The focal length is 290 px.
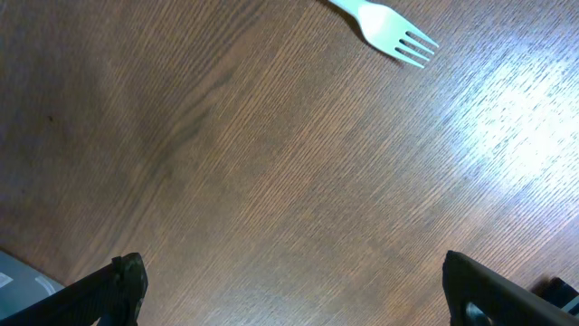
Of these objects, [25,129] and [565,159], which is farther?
[25,129]

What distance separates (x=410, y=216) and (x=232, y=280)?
169mm

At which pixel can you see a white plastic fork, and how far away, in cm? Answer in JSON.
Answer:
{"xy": [384, 29], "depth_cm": 20.3}

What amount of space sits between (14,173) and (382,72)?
32.4 cm

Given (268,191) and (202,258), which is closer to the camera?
(268,191)

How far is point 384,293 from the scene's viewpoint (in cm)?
26.6

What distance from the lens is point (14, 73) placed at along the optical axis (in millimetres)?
234

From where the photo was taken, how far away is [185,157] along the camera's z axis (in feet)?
0.80

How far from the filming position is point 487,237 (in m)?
0.24

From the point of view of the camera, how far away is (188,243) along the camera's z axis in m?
0.26

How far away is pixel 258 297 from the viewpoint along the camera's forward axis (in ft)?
0.90

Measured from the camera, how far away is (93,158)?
24.9 centimetres

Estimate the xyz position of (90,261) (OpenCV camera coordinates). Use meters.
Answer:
(-0.187, 0.095, 0.277)

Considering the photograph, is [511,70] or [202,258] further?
[202,258]

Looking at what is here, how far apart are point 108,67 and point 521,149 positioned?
0.33 metres

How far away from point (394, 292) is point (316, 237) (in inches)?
3.53

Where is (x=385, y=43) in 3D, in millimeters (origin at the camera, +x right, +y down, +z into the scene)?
(70, -84, 207)

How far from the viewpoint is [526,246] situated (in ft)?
0.80
